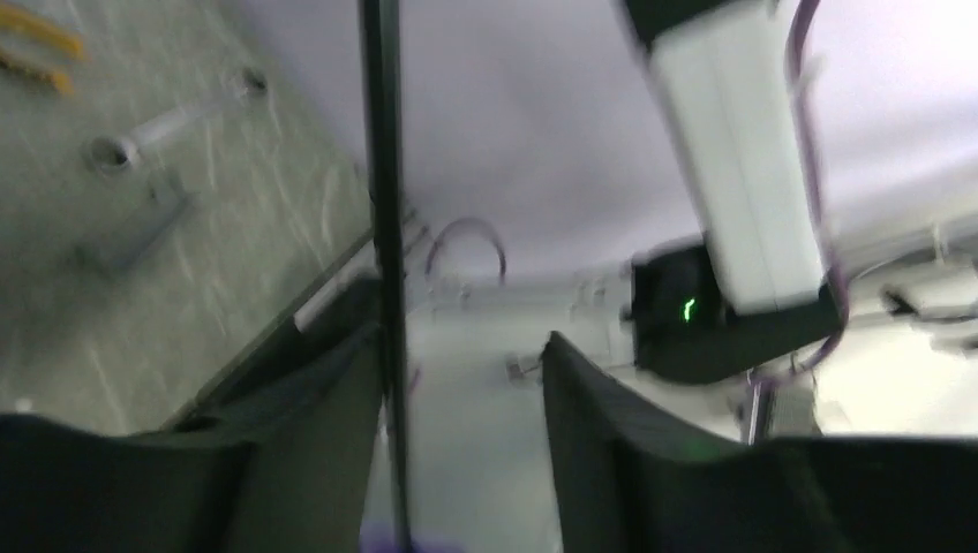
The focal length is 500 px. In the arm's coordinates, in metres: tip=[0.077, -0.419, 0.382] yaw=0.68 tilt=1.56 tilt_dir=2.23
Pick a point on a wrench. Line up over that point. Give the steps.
Wrench: at (113, 152)
Where the gripper would land: (59, 508)
Error right in the picture: about -0.092 m (measured parallel to the ground, though from here the point appears right of the landing spot)
Error up in the picture: about 0.268 m
Picture right, in the arm's axes = (cos(yaw), sin(yaw)) = (cos(0.68), sin(0.68)) = (0.778, 0.629)
Picture up, in the arm's axes = (-sin(yaw), cos(yaw)) = (-0.629, 0.778)
Move = error right * picture right + error up * picture up = -0.092 * (0.778, 0.629) + 0.268 * (-0.629, 0.778) = (-0.240, 0.151) m
Goal = tip + move = (0.077, -0.419) + (-0.240, 0.151) = (-0.163, -0.268) m
Distance to move = sqrt((-0.240)^2 + 0.151^2) = 0.284 m
Lined up to begin with (within 0.02 m)? 0.284 >= 0.02, so no
